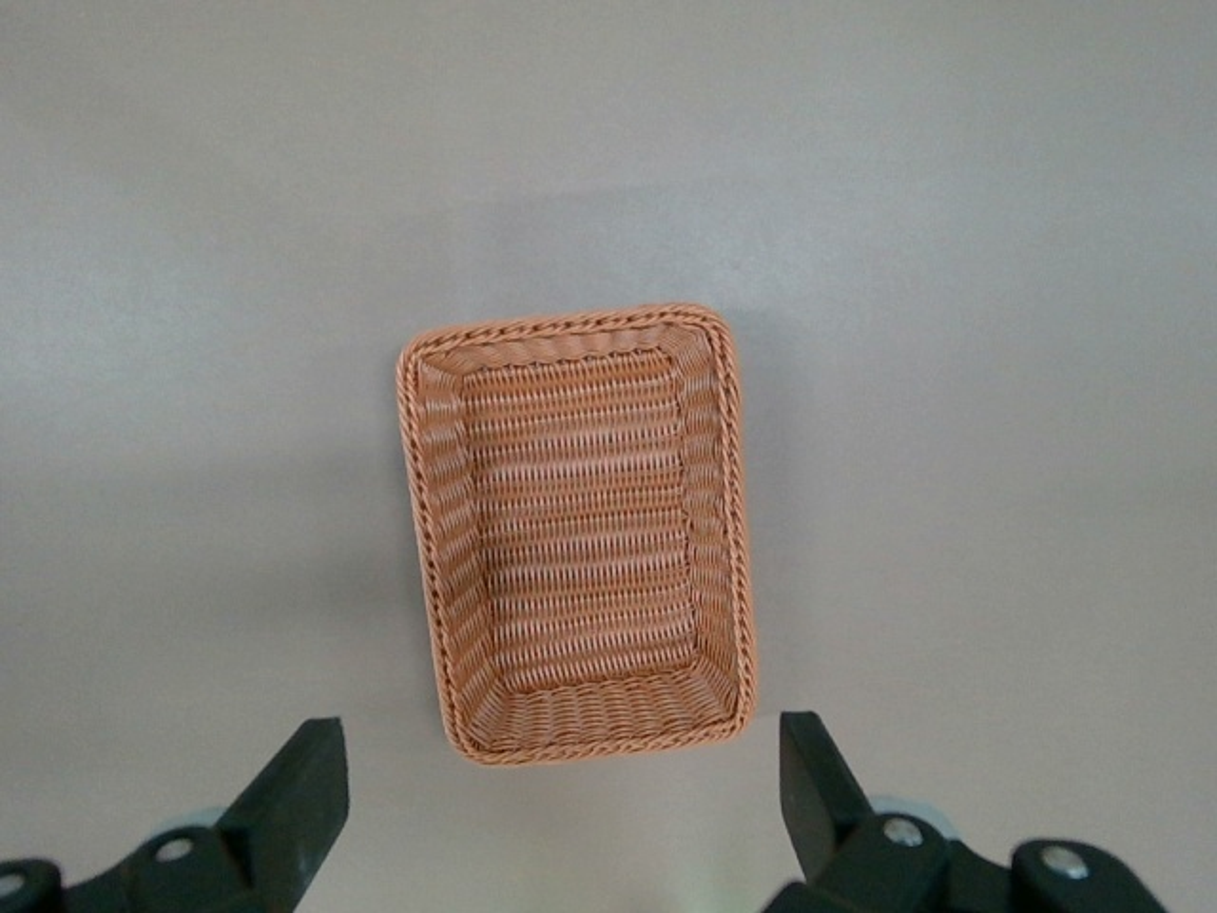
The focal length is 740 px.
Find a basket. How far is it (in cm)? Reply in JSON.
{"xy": [573, 442], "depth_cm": 59.6}
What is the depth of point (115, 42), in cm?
54.2
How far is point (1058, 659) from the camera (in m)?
0.637
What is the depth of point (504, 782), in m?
0.648
